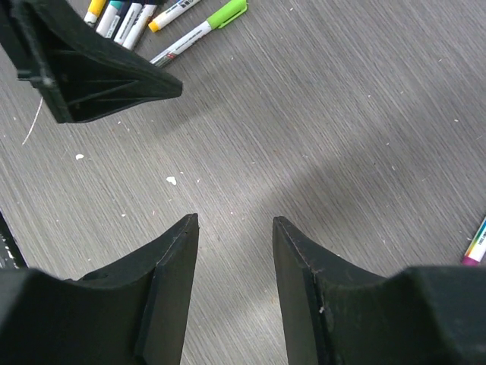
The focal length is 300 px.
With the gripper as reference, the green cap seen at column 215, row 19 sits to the left.
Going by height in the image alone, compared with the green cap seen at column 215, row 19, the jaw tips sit lower.
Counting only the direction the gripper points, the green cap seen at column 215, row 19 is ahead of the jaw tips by 0.217 m.
